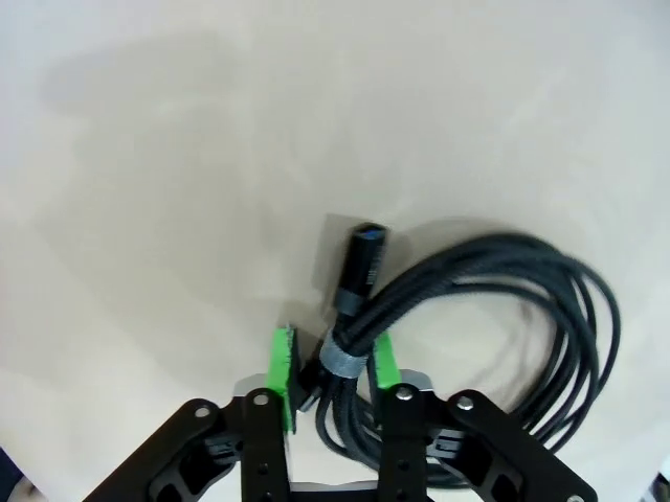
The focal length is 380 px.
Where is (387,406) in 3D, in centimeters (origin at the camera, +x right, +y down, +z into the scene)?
(1.5, 4.3, 10.3)

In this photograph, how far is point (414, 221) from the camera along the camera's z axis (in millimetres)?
136

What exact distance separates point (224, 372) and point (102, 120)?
0.117 m

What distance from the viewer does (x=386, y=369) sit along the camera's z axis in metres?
0.120

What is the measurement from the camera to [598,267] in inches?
5.76

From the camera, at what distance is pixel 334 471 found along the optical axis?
0.612ft

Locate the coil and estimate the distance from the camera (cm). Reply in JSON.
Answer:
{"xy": [545, 314], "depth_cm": 15.4}

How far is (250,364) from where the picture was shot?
0.157 meters

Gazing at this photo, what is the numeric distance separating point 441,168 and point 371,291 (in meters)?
0.050

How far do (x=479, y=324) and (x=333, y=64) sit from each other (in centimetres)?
11.9

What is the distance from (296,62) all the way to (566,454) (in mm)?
276

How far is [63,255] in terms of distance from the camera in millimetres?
135

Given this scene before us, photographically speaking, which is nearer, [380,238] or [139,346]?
[380,238]

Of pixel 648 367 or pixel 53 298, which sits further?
pixel 648 367

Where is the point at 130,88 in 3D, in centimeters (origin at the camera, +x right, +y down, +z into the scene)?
(-7.3, -6.1, 11.3)

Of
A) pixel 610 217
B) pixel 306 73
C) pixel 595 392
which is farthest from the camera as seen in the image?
pixel 595 392

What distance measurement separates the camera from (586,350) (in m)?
0.152

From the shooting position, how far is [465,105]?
12.0 cm
